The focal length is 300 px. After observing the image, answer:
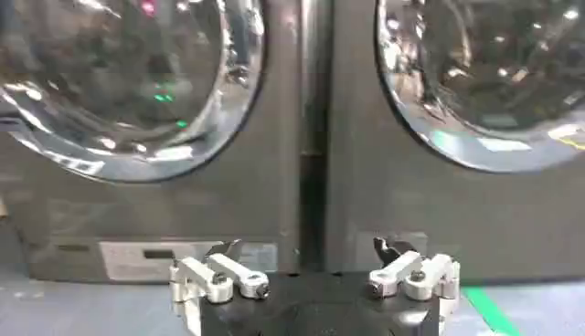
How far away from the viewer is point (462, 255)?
65.4 cm
